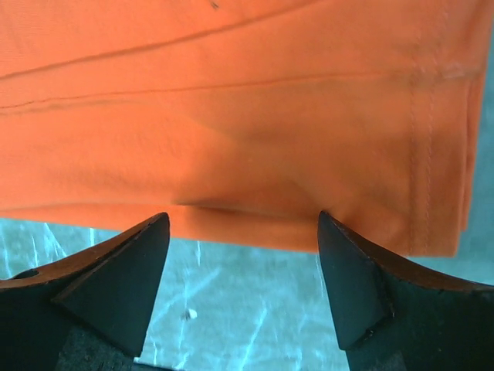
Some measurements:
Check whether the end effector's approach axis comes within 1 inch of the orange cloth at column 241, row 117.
No.

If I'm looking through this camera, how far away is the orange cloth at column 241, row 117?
5.3 inches.

